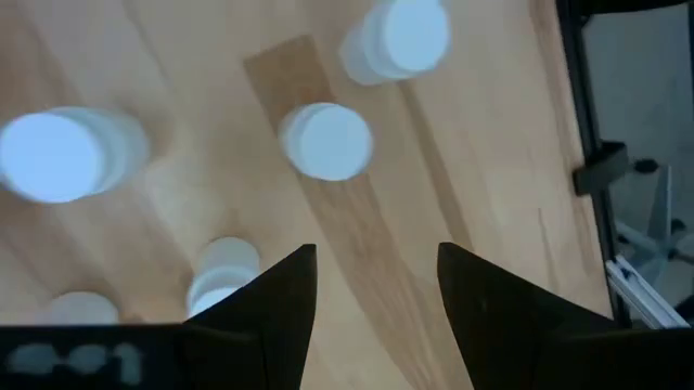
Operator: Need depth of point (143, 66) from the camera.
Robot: About 197 millimetres
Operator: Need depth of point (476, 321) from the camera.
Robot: About 80 millimetres
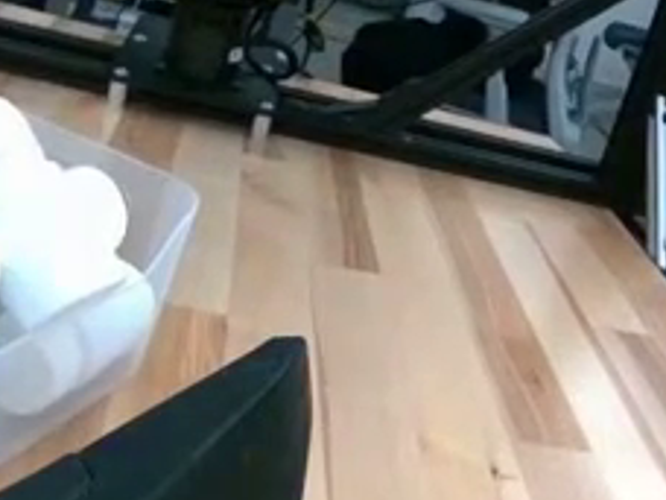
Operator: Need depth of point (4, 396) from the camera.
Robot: About 332 millimetres
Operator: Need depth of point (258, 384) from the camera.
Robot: About 93 millimetres
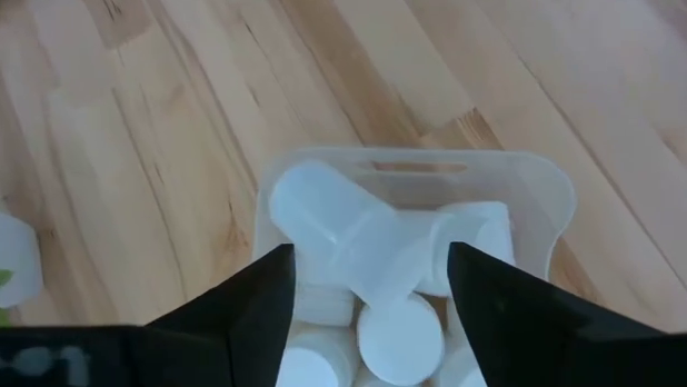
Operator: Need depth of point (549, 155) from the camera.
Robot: About 233 millimetres
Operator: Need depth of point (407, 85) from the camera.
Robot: About 252 millimetres
